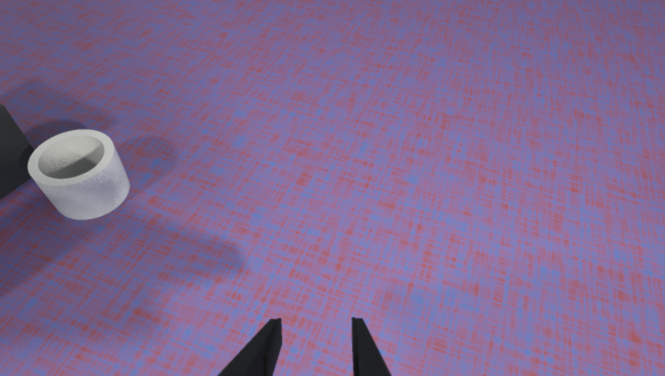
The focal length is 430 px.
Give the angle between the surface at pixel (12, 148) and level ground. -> 90 deg
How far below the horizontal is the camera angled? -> 50 deg
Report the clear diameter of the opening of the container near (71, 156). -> 1.2 in
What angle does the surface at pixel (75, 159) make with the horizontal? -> 88 deg
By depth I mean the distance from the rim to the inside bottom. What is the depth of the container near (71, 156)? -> 1.0 in
